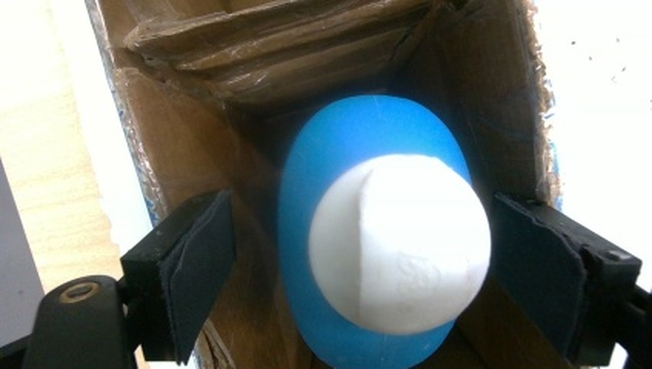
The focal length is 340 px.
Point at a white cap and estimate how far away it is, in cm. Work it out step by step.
Pixel: (399, 242)
Edges: (309, 244), (489, 244)
Size in pixels = 489 - 309 = 180 px
Physical size: about 2.9 cm
Distance from the camera = focal length * physical size / size in pixels = 340 * 2.9 / 180 = 5.5 cm
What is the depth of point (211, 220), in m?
0.078
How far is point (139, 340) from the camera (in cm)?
6.1
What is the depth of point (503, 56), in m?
0.088
